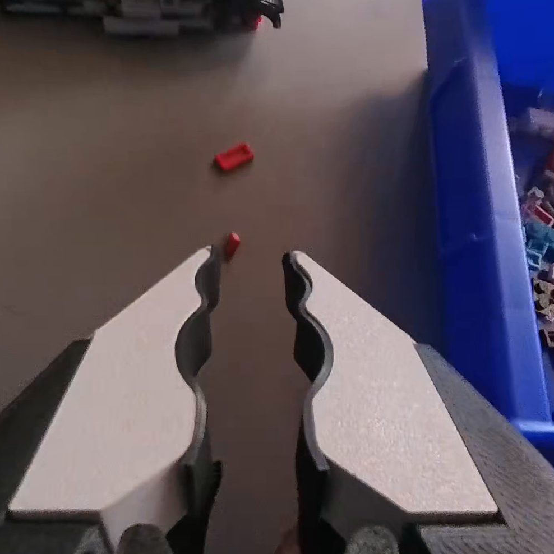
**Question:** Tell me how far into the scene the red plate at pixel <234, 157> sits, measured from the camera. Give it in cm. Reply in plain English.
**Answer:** Roughly 19.8 centimeters from the viewpoint.

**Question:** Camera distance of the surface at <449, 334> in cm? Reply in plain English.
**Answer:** Looks like 16.1 centimeters.

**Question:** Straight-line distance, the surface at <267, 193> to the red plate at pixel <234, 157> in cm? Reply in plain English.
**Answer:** approx 2.1 centimeters

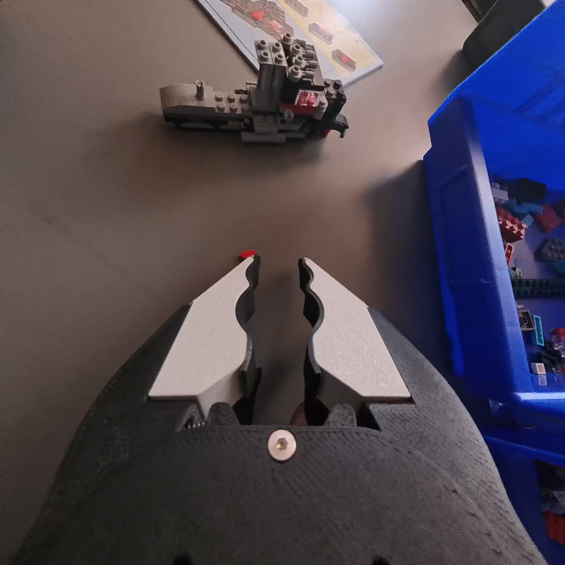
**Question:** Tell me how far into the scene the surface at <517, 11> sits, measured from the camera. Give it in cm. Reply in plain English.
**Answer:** Roughly 22.4 centimeters from the viewpoint.

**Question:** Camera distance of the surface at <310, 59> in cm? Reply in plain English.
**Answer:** Looks like 14.5 centimeters.

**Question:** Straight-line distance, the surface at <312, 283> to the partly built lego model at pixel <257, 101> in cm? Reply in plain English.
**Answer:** approx 13.2 centimeters

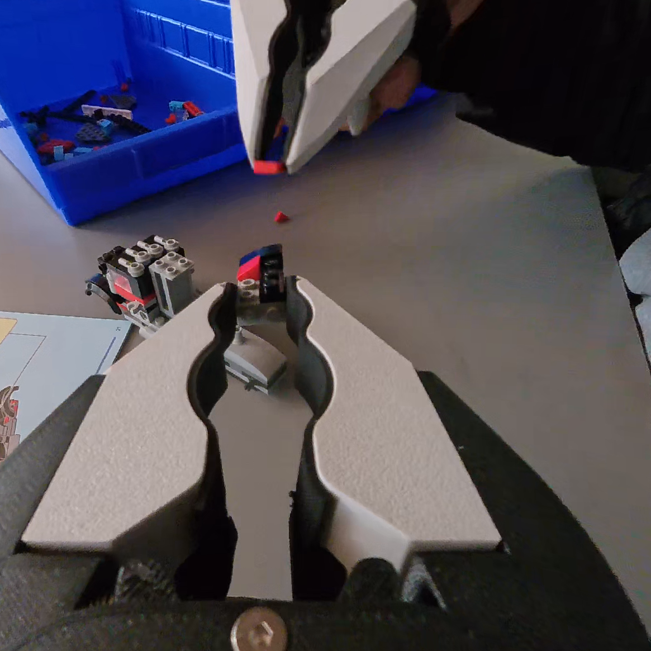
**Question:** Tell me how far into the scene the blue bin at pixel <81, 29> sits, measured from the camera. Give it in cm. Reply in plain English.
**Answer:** Roughly 46.2 centimeters from the viewpoint.

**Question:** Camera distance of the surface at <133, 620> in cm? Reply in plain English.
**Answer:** Looks like 4.8 centimeters.

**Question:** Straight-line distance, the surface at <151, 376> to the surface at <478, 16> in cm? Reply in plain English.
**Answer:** approx 27.0 centimeters

